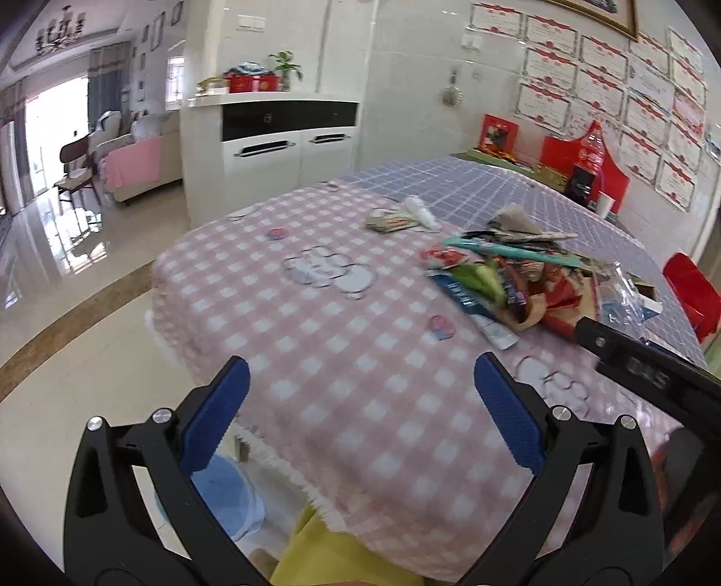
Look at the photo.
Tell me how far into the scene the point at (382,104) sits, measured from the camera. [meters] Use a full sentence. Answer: The camera sees the point at (382,104) at a depth of 1.351 meters.
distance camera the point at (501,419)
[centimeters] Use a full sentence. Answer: The range from the camera to the point at (501,419) is 8.3 centimeters.
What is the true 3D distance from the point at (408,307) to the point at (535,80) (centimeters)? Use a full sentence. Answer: The distance separating the point at (408,307) and the point at (535,80) is roughly 137.9 centimeters.
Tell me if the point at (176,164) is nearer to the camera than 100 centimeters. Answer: no
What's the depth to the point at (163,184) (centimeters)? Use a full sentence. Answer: In this image, the depth of the point at (163,184) is roughly 223.1 centimeters.
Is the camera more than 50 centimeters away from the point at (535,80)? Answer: yes
